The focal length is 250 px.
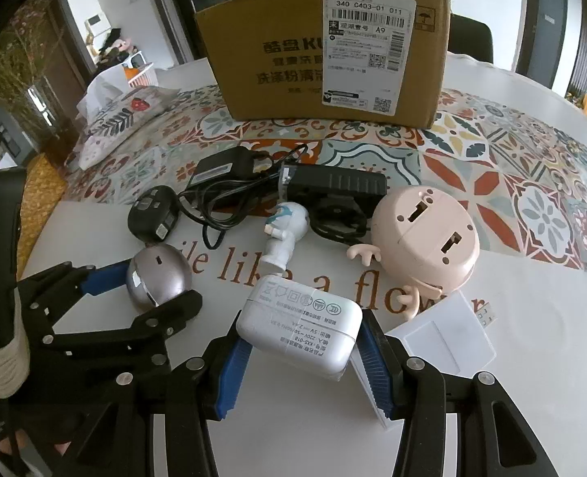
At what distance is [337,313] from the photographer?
82 millimetres

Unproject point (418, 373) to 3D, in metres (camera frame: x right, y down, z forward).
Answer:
(0.040, 0.042, 0.064)

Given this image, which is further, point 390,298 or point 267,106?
point 267,106

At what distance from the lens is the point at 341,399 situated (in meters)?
0.116

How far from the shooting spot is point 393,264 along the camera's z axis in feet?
0.402

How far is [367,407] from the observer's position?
0.362ft

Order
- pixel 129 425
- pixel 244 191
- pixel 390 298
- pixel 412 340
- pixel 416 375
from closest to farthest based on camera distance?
pixel 129 425, pixel 416 375, pixel 412 340, pixel 390 298, pixel 244 191

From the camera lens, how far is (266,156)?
0.229m

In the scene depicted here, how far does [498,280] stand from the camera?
0.130 meters

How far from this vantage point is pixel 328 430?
0.107 metres

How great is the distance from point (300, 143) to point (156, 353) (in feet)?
0.709

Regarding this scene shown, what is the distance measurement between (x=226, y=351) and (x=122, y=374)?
4.1cm

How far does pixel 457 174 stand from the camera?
185mm

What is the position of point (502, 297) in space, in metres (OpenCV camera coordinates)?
(0.142, 0.038, 0.123)

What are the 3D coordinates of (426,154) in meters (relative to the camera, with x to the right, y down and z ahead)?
(0.124, -0.081, 0.203)

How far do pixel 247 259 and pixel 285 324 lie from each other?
0.098 metres

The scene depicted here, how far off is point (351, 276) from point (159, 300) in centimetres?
12.5

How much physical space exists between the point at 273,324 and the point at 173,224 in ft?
0.516

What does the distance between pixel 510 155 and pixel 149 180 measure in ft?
1.371

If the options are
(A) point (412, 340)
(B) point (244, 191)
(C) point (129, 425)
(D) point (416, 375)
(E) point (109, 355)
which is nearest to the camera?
(C) point (129, 425)

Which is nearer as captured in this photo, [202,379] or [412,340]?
[202,379]

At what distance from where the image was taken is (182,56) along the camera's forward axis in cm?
133.3

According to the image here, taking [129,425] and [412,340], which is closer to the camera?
[129,425]
